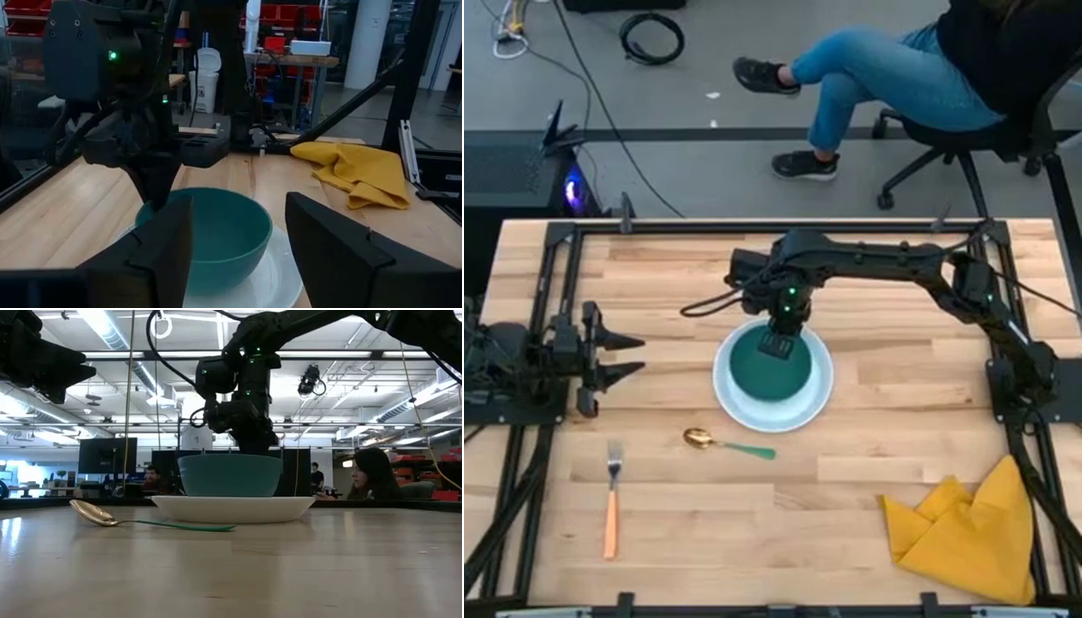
Quick one: lateral offset from the jaws to the bowl seen at x=217, y=232?
0.8 centimeters to the left
Quick one: in the hand's frame, is the bowl seen at x=217, y=232 up or down from the tool line, and how far?
A. 17.4 centimeters up
B. 17.4 centimeters down
B
What distance separates the bowl seen at x=217, y=232 from the camera?
A. 40.3 centimeters
B. 82.9 centimeters
A
